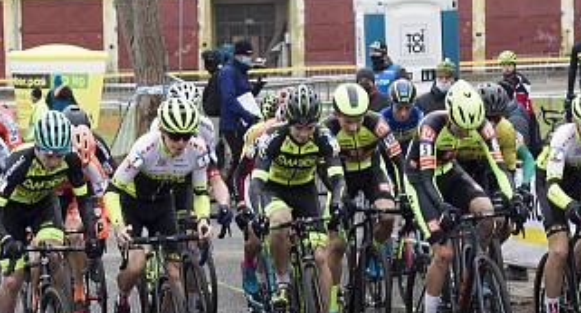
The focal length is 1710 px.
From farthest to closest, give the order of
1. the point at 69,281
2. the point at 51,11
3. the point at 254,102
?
the point at 51,11, the point at 254,102, the point at 69,281

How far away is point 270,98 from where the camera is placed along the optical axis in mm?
15062

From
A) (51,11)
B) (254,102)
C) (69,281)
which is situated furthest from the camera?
(51,11)

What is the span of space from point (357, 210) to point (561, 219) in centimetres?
144

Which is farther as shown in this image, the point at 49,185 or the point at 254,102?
the point at 254,102

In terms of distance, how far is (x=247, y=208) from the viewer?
1099 centimetres

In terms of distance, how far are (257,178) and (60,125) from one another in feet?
4.82

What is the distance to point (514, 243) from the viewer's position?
15.9 metres

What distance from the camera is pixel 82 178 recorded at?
1085cm

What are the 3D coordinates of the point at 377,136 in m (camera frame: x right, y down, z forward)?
(0.61, -0.14, 12.04)

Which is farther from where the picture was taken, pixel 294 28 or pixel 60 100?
pixel 294 28

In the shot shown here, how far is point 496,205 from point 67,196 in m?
3.11

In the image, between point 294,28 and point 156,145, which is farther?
point 294,28

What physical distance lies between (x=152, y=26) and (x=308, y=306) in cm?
1769

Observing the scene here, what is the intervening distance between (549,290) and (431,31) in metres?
28.3

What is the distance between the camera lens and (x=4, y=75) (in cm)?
5542

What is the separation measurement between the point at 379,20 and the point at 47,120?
28.7 m

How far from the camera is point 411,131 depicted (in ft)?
50.3

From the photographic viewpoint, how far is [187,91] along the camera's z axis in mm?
13508

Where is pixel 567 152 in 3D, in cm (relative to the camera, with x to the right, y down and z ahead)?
(186, -2, 1147)

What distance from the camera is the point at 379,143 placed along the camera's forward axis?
40.2 ft

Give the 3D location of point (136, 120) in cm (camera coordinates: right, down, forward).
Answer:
(-248, -58, 2766)

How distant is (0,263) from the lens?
11271 mm
